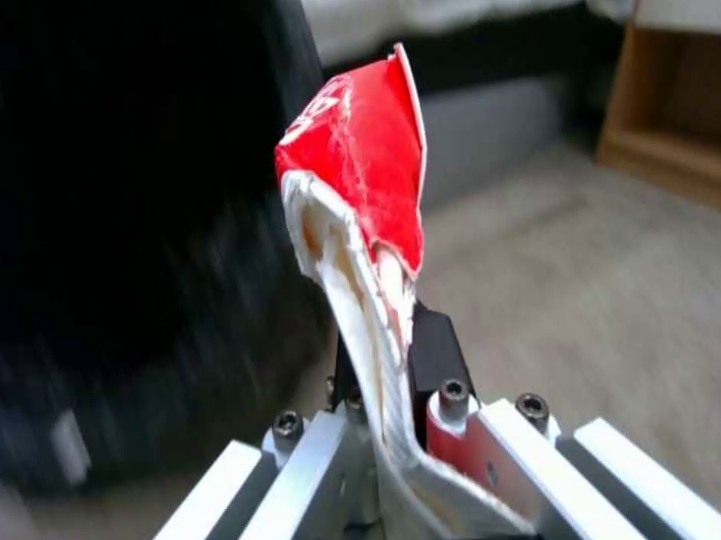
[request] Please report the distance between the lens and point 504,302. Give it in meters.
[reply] About 0.625 meters.
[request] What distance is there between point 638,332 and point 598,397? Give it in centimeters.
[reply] About 15.6 centimeters.
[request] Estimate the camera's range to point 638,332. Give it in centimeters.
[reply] About 57.2 centimeters.
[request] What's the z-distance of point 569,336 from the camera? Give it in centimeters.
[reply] About 56.6 centimeters.
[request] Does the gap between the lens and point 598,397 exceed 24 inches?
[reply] No.
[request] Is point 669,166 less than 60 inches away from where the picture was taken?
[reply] Yes.
